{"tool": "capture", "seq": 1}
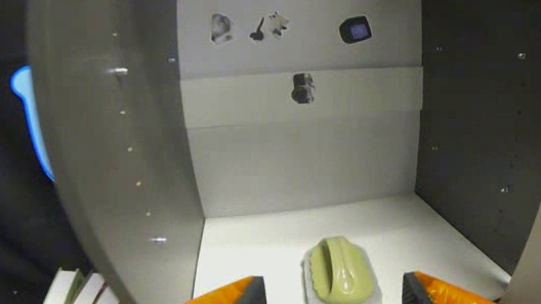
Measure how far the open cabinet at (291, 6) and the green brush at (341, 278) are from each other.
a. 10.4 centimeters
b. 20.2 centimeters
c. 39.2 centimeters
c
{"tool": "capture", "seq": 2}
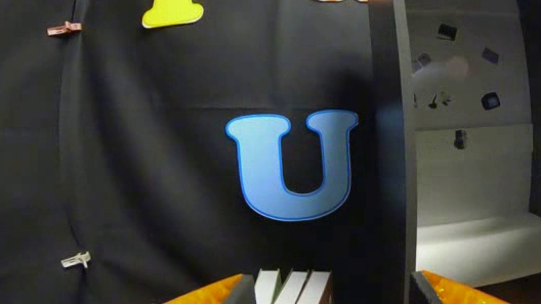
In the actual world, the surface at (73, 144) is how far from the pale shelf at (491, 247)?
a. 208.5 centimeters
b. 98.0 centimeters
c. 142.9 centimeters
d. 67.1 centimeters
b
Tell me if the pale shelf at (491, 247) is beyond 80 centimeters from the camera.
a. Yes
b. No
b
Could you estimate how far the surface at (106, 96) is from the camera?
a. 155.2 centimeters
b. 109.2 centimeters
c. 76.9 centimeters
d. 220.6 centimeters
c
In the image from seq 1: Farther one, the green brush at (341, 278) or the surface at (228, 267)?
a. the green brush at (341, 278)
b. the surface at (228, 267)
b
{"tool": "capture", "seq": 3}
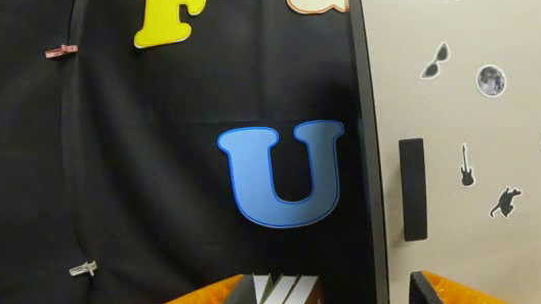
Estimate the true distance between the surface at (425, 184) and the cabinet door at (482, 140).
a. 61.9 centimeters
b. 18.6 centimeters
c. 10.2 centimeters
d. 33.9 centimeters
c
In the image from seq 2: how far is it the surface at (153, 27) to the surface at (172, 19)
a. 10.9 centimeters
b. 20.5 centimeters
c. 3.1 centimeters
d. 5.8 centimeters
d
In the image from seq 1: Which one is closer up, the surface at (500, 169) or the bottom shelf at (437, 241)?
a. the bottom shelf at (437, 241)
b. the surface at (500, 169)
b
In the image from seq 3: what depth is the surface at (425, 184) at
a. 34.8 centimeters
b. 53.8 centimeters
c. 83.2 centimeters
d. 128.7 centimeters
a
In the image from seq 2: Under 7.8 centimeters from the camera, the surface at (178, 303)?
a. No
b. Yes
a
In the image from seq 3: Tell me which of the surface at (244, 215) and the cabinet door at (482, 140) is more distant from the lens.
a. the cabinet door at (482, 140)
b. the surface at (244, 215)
b
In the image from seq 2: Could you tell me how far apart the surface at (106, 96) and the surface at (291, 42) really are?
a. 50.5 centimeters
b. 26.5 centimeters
a
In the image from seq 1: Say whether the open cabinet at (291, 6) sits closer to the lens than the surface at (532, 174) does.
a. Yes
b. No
b
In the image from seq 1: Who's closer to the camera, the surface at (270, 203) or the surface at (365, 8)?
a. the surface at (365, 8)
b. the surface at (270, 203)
a
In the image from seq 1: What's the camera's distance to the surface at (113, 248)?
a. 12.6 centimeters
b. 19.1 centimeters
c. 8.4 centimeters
b
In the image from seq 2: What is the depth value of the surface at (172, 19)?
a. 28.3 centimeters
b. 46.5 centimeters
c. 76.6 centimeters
c
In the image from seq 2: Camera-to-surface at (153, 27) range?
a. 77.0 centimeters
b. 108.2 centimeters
a
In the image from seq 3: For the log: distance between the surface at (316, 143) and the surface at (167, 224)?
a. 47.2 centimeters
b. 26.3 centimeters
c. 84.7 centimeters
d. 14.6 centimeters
a
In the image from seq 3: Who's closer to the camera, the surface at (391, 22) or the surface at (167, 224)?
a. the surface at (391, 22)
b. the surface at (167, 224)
a
